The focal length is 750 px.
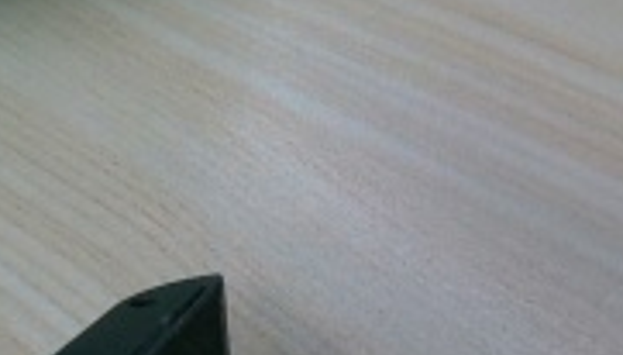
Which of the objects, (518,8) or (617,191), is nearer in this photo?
(617,191)

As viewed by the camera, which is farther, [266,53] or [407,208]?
[266,53]

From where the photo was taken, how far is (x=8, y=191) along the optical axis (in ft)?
0.440

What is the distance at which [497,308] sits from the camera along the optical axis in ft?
0.348

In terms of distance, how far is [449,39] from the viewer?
0.449 ft

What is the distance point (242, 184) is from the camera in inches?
4.99

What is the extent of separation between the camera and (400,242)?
0.115 meters

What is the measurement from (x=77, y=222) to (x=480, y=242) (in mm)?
64

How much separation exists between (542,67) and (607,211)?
0.031m

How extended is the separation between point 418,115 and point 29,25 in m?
0.076

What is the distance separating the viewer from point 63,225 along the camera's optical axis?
0.128 meters

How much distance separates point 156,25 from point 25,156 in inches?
1.31

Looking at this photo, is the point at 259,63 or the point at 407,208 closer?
the point at 407,208

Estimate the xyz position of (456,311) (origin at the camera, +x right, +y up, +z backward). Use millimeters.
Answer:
(21, -20, -107)

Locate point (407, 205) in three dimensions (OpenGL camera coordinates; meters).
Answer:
(0.016, -0.004, -0.119)

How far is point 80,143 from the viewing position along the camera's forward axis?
0.450 feet

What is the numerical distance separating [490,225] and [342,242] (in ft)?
0.076

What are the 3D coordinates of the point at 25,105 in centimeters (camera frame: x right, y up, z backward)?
(-4.8, 1.2, -14.4)

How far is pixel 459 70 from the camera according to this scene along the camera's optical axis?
0.435 ft

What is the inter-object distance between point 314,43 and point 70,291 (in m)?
0.059

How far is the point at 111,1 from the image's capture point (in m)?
0.156
